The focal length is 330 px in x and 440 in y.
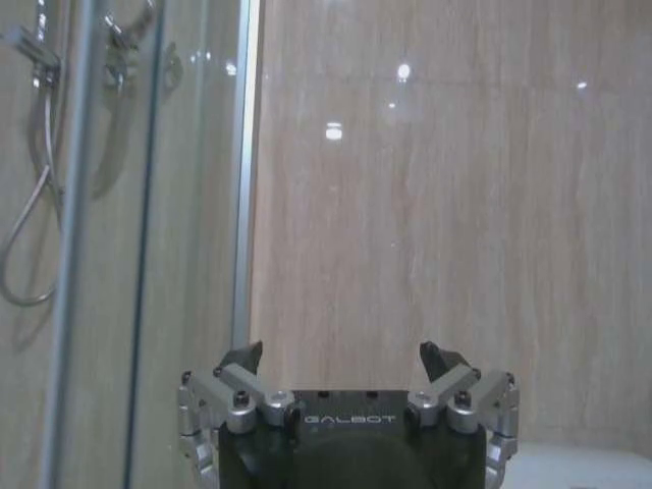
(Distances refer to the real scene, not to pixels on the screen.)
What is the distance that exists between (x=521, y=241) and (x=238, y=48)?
2.333ft

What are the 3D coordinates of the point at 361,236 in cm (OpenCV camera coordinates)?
(7.8, -2.2, 74.4)

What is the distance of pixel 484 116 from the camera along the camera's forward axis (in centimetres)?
76.6

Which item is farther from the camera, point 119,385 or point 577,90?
point 577,90

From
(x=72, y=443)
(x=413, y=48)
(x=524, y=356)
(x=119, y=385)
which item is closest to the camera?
(x=72, y=443)

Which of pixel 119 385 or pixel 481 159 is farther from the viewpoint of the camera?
pixel 481 159

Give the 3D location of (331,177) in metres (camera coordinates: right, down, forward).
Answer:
(0.012, -0.126, 0.767)

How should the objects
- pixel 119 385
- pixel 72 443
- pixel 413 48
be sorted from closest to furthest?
pixel 72 443
pixel 119 385
pixel 413 48

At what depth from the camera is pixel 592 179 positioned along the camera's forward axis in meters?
0.73

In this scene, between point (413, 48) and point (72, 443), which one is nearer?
point (72, 443)

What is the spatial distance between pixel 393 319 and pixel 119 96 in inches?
22.44

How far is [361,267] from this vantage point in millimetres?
735

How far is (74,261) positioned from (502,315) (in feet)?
2.43

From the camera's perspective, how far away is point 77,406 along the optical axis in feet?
1.02

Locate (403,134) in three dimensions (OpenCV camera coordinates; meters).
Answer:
(0.182, -0.202, 0.771)

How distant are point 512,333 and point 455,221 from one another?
0.709ft

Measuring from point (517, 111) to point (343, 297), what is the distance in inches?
20.57

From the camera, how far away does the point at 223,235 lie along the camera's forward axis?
65.8 cm

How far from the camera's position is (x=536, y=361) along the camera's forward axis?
69.0 centimetres

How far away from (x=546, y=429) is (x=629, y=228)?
38.1 centimetres

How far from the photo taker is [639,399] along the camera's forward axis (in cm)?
66.9

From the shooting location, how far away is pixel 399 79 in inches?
30.82

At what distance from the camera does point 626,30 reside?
0.77 meters
